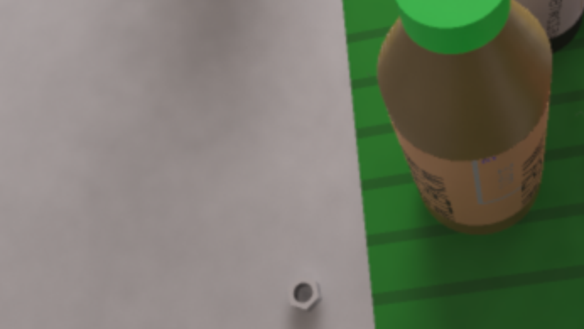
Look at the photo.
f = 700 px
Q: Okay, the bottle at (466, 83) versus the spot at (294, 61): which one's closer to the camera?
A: The nearer one is the bottle at (466, 83).
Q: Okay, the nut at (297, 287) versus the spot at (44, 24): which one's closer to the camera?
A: The nearer one is the nut at (297, 287).
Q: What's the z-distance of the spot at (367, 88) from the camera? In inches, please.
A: Roughly 13.3 in from the viewpoint.
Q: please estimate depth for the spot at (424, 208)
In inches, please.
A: It's 12.2 in away.
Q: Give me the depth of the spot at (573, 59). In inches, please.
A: That's 12.3 in.
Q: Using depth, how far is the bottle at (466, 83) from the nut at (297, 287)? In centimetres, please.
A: I'd say 14.9 cm.
